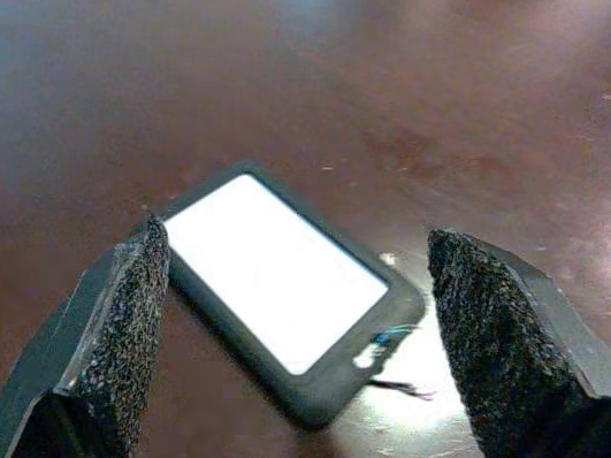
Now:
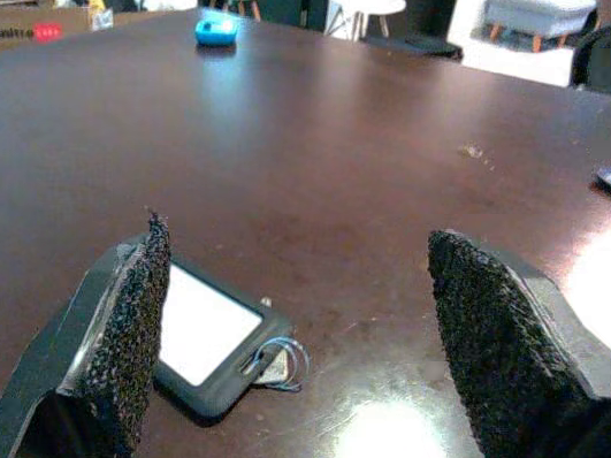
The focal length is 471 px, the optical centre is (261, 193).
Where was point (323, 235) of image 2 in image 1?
[465, 169]
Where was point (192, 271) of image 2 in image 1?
[291, 200]
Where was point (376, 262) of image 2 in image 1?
[539, 219]
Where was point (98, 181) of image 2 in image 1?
[175, 61]
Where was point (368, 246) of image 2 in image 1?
[527, 193]
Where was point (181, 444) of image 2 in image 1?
[274, 456]
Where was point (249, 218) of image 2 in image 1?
[365, 132]
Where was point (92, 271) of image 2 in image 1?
on the gripper
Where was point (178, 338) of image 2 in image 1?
[275, 301]
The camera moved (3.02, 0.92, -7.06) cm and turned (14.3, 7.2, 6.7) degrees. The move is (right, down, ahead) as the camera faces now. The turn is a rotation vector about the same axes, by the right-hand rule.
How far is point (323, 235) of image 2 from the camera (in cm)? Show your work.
Match in image 1: (465, 169)
Lens distortion: small
Without the rotation = (465, 169) rotated by (-14.3, -7.2, -6.7) degrees = (403, 266)
Shift in x = 403 - 323 = 80 px
Pixels from centre = 403 - 261 = 142 px
Depth = (focal length × move right - pixels from centre × move ahead) / shift = (471 × 3.02 - 142 × (-7.06)) / 80 = (1422.42 - (-1002.52)) / 80 = 2424.94 / 80 = 30.3 cm
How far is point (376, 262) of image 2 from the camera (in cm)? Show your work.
Match in image 1: (539, 219)
Lens distortion: small
Without the rotation = (539, 219) rotated by (-14.3, -7.2, -6.7) degrees = (480, 306)
Shift in x = 480 - 376 = 104 px
Pixels from centre = 480 - 261 = 219 px
Depth = (focal length × move right - pixels from centre × move ahead) / shift = (471 × 3.02 - 219 × (-7.06)) / 104 = (1422.42 - (-1546.14)) / 104 = 2968.56 / 104 = 28.5 cm
